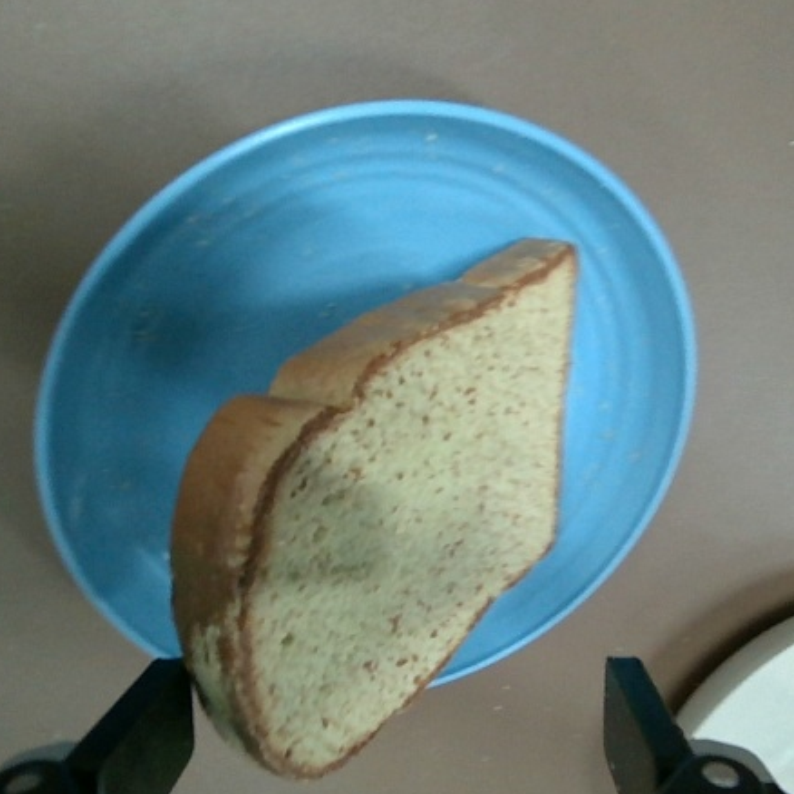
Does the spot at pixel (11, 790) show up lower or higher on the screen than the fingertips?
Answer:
Lower.
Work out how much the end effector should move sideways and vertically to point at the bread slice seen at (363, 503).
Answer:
Left by 0.8 centimetres / up by 4.2 centimetres.
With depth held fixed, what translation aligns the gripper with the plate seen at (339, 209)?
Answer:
Left by 1.9 centimetres / up by 11.4 centimetres.
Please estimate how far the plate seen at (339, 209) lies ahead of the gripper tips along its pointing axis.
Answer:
Roughly 4.0 centimetres.
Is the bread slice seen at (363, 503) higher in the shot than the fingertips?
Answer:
Yes.
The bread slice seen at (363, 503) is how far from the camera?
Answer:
Roughly 15.5 centimetres.
